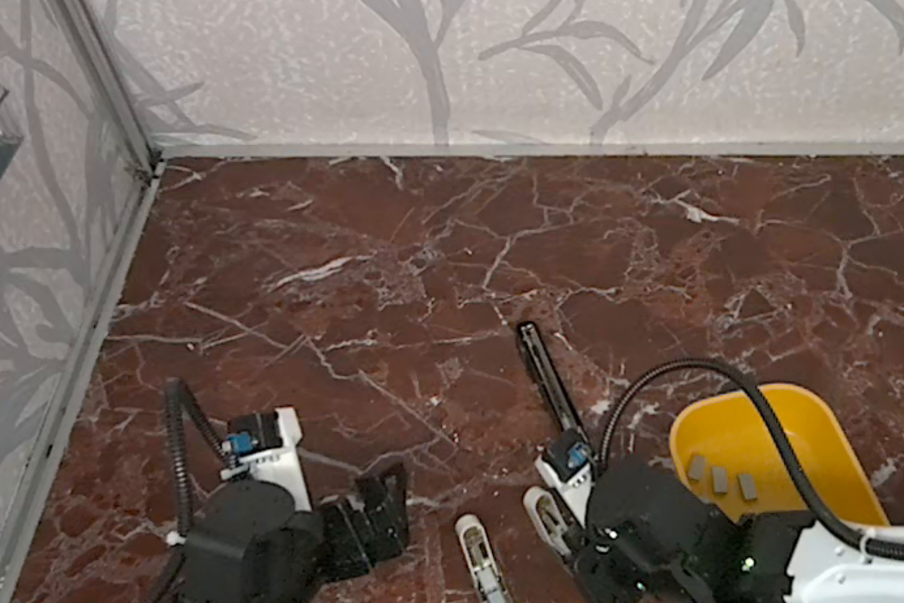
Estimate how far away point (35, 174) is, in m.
1.051
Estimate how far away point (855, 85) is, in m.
1.208
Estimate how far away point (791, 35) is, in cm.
115.6
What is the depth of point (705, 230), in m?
1.160
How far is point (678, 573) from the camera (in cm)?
65.6
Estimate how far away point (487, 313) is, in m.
1.084
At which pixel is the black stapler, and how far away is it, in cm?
(538, 358), 101.7 cm
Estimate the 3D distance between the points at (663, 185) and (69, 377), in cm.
73.0
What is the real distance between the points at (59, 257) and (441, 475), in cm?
52.3
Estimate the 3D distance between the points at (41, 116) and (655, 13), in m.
0.701
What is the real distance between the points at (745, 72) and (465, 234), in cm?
40.3
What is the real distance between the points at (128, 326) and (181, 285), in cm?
7.4
